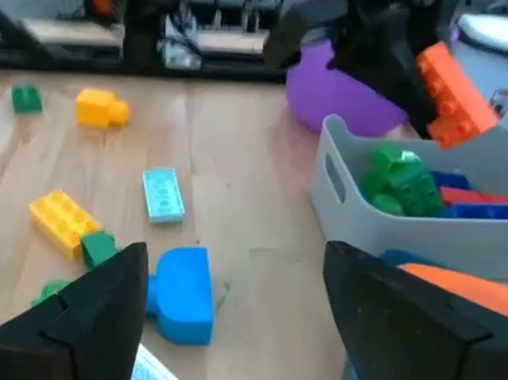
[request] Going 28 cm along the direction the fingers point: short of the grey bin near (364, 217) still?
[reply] no
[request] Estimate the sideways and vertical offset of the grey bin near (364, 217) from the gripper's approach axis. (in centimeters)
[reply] right by 11.3 cm / down by 7.0 cm
